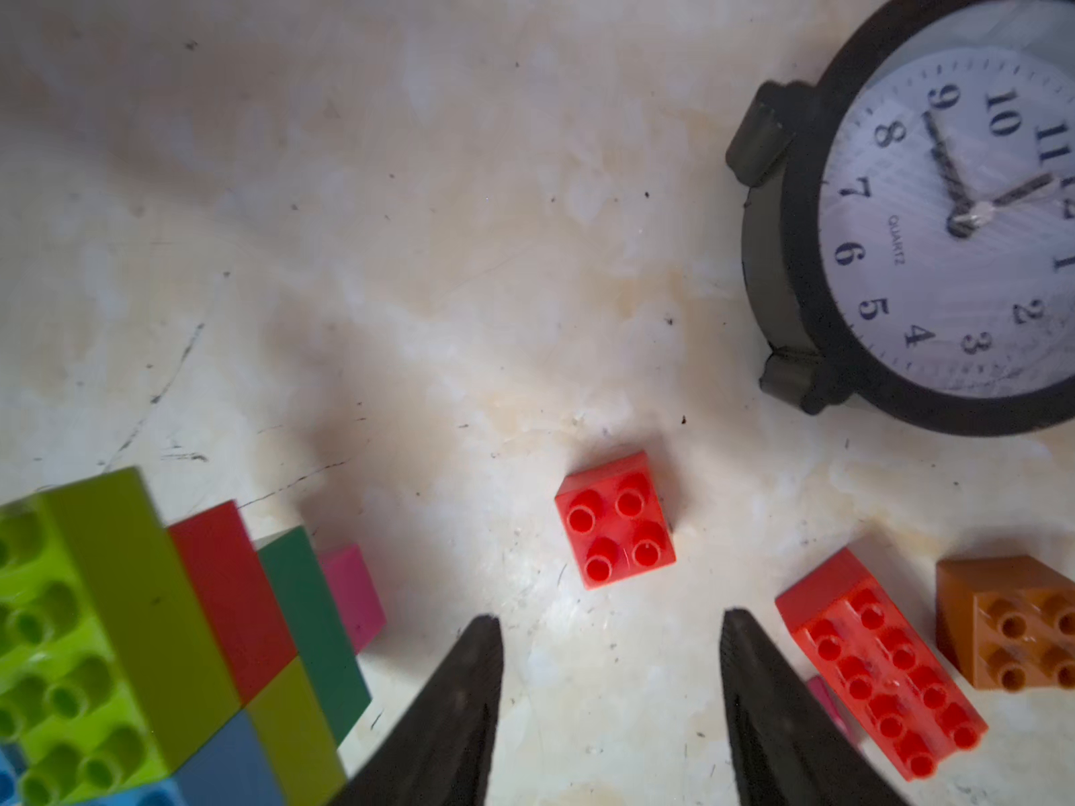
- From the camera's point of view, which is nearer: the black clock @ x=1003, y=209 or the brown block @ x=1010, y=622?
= black clock
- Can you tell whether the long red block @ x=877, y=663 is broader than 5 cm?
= nope
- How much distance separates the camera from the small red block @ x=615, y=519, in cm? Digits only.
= 14.6
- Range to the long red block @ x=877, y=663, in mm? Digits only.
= 144
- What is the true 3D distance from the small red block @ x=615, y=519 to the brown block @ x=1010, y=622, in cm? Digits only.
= 12.5
